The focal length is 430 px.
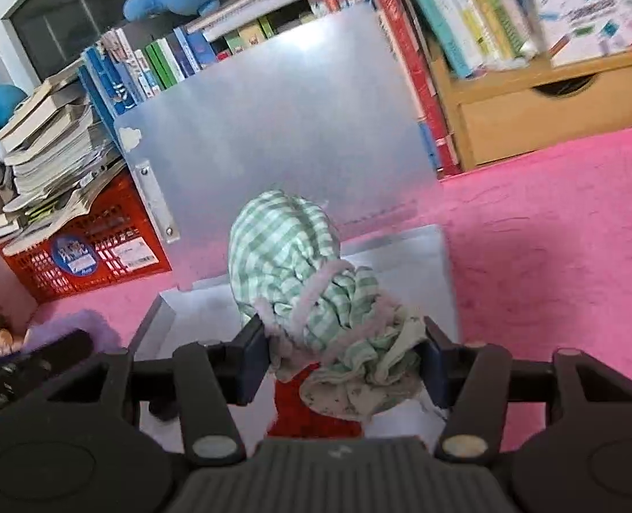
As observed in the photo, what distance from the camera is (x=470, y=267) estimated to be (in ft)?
1.085

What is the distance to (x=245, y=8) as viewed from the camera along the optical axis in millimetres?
382

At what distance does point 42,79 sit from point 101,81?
1.442 ft

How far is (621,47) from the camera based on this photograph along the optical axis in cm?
30.8

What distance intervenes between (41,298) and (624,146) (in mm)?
903

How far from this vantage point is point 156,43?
41.3 centimetres

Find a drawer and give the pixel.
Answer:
(559, 115)

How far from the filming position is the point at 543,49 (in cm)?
35.1

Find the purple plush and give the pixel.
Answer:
(77, 324)

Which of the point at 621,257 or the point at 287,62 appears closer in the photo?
the point at 621,257

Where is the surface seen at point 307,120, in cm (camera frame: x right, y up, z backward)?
(-1.0, 13.7, -41.7)

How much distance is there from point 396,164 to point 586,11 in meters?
0.255

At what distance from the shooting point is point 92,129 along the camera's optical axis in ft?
1.450

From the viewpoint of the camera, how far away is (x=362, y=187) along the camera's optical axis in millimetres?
429

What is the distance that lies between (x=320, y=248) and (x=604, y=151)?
0.372 m

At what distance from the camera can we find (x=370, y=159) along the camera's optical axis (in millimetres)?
418

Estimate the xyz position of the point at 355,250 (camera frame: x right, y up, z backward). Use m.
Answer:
(0.033, 0.005, -0.365)

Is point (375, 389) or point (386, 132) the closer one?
point (375, 389)
